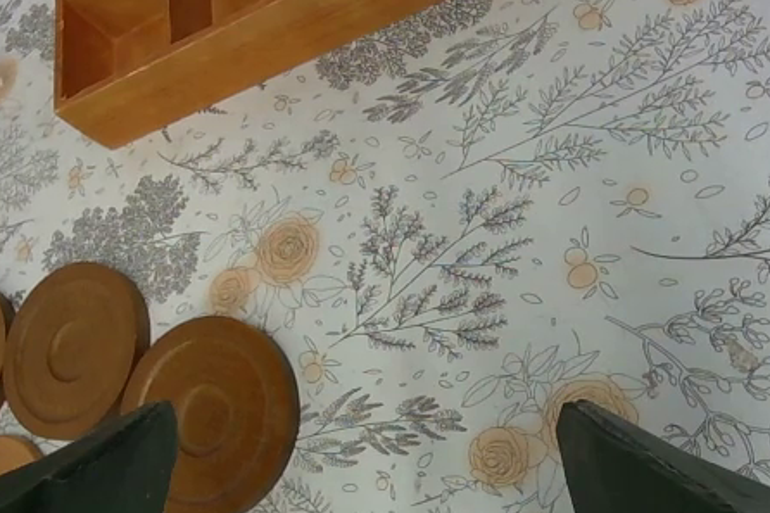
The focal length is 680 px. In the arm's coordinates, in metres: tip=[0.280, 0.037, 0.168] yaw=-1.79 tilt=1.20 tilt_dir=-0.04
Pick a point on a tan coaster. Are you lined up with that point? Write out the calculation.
Tan coaster: pixel (223, 375)
Going straight down, the gripper lands at: (527, 472)
Error right in the image ≈ -0.154 m
Error up in the image ≈ 0.055 m
Image right, in the arm's axes = (cos(yaw), sin(yaw)) = (cos(-1.79), sin(-1.79)) = (-0.217, -0.976)
Image up, in the arm's axes = (-sin(yaw), cos(yaw)) = (0.976, -0.217)
Move = error right · image right + error up · image up = -0.154 · (-0.217, -0.976) + 0.055 · (0.976, -0.217) = (0.087, 0.138) m
New position = tip + move = (0.280, 0.037) + (0.087, 0.138) = (0.367, 0.175) m
Length of the move = √(0.087² + 0.138²) = 0.163 m
Lined up (within 0.02 m)? 0.163 ≥ 0.02, so no
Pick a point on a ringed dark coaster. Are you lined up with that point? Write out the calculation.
Ringed dark coaster: pixel (78, 337)
Going straight down, the gripper lands at: (527, 472)
Error right in the image ≈ -0.262 m
Error up in the image ≈ 0.088 m
Image right, in the arm's axes = (cos(yaw), sin(yaw)) = (cos(-1.79), sin(-1.79)) = (-0.217, -0.976)
Image up, in the arm's axes = (-sin(yaw), cos(yaw)) = (0.976, -0.217)
Move = error right · image right + error up · image up = -0.262 · (-0.217, -0.976) + 0.088 · (0.976, -0.217) = (0.143, 0.237) m
New position = tip + move = (0.280, 0.037) + (0.143, 0.237) = (0.423, 0.274) m
Length of the move = √(0.143² + 0.237²) = 0.277 m
Lined up (within 0.02 m)? 0.277 ≥ 0.02, so no
